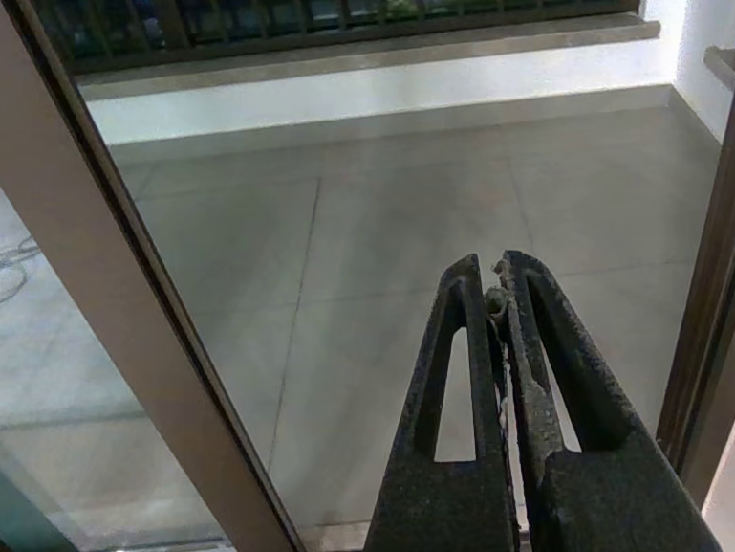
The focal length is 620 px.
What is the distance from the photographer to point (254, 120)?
2.086 m

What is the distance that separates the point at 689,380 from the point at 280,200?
1.263 metres

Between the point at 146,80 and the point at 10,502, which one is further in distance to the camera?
the point at 146,80

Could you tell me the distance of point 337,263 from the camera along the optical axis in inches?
57.95

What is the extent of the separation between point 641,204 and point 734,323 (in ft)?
3.504

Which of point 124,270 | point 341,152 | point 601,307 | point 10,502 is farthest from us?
point 341,152

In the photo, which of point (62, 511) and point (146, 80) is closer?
point (62, 511)

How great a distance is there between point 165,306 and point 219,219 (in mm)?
1121

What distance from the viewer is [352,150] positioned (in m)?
1.811

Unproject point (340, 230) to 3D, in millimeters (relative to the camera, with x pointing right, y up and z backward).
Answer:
(-60, 114, -1560)

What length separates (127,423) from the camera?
774mm

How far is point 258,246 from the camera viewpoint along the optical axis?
158.1cm

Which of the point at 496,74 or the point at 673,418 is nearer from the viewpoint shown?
the point at 673,418

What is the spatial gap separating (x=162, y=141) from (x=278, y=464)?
1.286m

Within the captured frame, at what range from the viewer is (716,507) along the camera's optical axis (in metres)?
0.655

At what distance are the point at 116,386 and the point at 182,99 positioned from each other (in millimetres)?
1521

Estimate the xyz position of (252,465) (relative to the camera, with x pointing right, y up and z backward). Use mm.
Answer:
(-141, -238, -789)

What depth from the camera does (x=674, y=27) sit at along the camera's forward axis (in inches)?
71.49

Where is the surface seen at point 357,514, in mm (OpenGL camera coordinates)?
(-13, -404, -1041)

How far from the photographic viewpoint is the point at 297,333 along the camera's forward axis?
1.338 m

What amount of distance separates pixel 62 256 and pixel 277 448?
68.5 centimetres

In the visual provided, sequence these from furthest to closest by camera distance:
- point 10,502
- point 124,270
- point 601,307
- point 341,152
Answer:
point 341,152
point 601,307
point 10,502
point 124,270

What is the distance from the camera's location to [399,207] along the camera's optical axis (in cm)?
158.7
